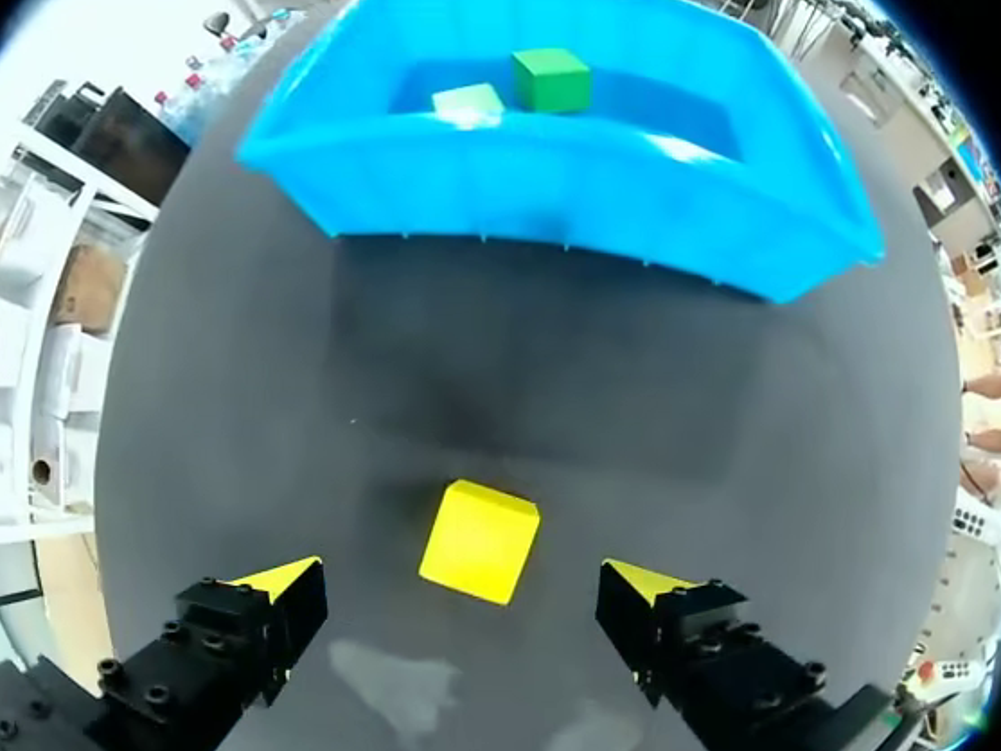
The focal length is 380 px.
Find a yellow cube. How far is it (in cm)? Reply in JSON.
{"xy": [478, 543], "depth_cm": 11.2}
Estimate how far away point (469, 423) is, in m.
0.15
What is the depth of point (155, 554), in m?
0.17
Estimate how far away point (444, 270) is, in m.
0.15
